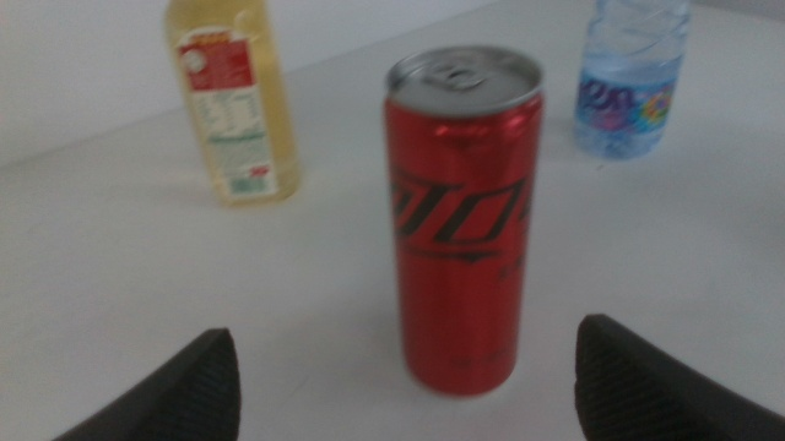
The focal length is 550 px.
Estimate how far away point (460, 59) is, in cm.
20.4
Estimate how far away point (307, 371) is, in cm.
27.8
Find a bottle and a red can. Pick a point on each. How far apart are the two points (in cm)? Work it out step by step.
Bottle: at (635, 36), depth ≈ 35.8 cm
Red can: at (464, 97), depth ≈ 17.7 cm
Gap in the image plane ≈ 15.5 cm
Depth gap = 35.8 - 17.7 = 18.1 cm
Total distance = sqrt(gap in the image plane^2 + depth gap^2) = sqrt(15.5^2 + 18.1^2) = 23.8 cm
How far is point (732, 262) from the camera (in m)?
0.312
